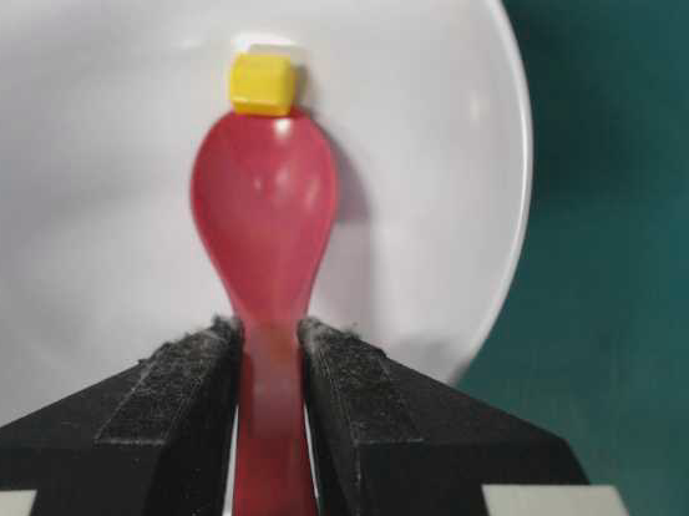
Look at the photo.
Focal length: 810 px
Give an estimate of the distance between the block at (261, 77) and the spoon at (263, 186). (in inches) 1.1
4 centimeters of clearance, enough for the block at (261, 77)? Yes
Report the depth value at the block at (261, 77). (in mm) 206
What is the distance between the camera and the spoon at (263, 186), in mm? 206
